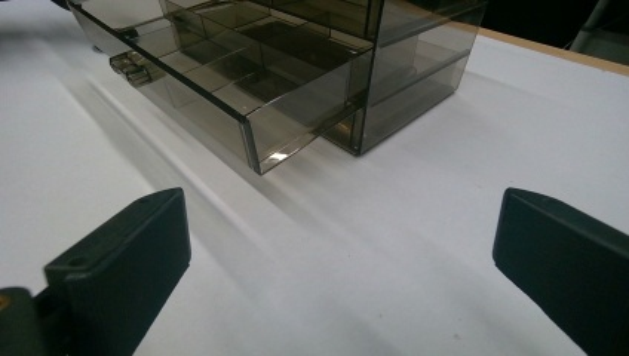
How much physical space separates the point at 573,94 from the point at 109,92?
0.391 m

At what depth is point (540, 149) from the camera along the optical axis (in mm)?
218

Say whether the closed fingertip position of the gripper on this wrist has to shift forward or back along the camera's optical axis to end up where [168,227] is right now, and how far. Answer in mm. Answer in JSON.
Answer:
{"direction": "back", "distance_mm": 36}

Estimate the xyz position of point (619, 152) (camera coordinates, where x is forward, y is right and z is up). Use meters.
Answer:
(0.217, 0.207, 0.017)

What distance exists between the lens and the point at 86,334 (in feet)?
0.174

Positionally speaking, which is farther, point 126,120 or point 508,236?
point 126,120

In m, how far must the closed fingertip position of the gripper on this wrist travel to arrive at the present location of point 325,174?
0.082

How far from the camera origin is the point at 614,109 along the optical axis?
0.261m

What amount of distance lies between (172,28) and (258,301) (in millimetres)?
264

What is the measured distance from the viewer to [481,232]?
16.4 centimetres

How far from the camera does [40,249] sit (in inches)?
5.91

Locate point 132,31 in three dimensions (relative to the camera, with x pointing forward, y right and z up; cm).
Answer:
(26.6, -15.1, 12.1)

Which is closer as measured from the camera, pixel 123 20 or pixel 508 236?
pixel 508 236

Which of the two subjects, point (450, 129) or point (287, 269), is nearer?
point (287, 269)

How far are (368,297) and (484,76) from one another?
25.7 centimetres

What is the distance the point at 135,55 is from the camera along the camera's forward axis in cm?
18.5

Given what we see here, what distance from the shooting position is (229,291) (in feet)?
0.451

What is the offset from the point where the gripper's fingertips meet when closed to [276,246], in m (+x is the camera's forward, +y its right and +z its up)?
(0.043, -0.027, -0.027)

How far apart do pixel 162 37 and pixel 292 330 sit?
0.881ft

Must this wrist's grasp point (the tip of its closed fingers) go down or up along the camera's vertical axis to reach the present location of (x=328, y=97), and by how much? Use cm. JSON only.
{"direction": "up", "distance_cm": 4.7}

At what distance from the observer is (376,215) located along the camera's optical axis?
0.561 ft

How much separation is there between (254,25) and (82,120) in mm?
140

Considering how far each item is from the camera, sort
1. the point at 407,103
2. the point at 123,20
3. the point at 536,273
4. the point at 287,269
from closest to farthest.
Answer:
the point at 536,273 → the point at 287,269 → the point at 407,103 → the point at 123,20

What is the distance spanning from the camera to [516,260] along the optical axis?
8.3 centimetres

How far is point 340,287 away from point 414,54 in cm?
13.9

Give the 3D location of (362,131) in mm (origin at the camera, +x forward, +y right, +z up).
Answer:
(192, 29, 28)

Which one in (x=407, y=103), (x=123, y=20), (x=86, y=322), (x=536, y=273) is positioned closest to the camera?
(x=86, y=322)
